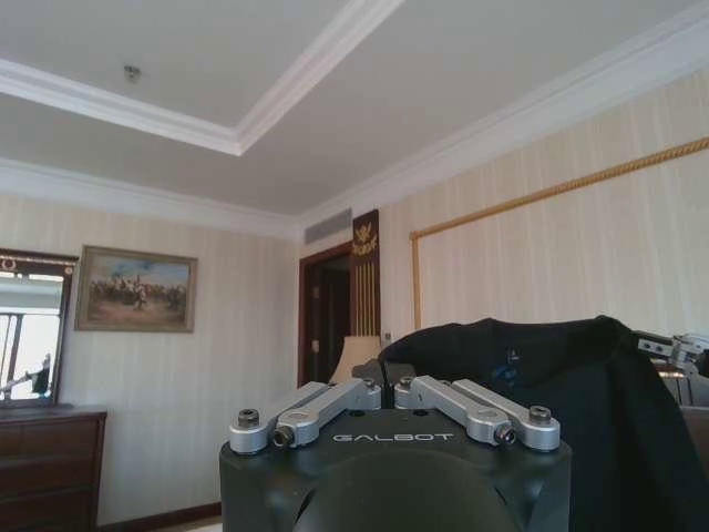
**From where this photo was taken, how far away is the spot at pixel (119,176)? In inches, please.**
123.5

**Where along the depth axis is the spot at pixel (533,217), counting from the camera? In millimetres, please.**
2189

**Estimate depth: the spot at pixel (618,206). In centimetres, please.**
186.9

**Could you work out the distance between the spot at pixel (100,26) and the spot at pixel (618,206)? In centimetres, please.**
238.0

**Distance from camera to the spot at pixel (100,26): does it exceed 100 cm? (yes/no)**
yes

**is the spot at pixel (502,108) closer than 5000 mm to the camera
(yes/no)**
yes

